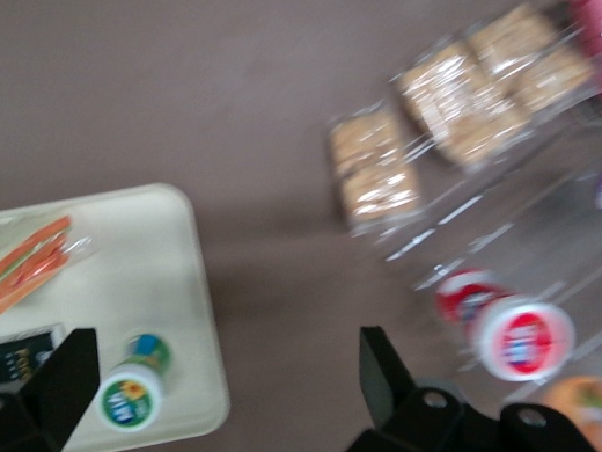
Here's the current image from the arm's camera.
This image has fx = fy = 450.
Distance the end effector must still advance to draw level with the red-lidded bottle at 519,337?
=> 13.2 cm.
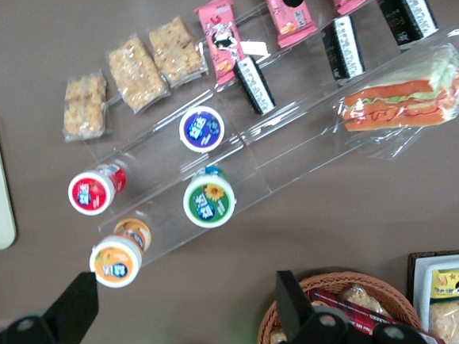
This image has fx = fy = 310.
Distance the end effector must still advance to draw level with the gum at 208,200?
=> 16.7 cm.
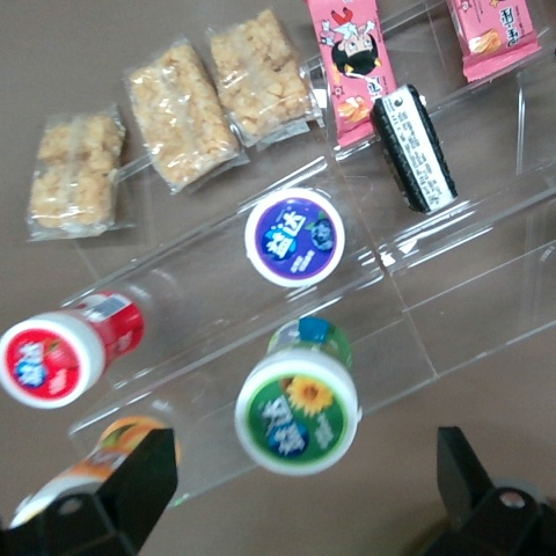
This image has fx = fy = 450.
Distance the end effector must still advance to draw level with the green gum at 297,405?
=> 4.0 cm.
